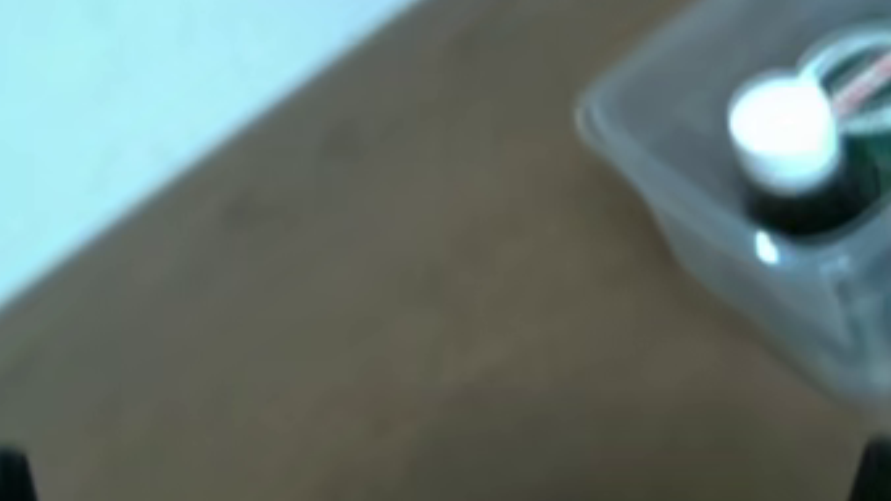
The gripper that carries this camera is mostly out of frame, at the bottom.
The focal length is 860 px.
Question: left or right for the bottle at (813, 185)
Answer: right

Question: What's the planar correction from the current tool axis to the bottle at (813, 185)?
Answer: right: 4.9 inches; down: 1.8 inches

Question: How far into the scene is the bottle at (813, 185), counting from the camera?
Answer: 10.6 inches

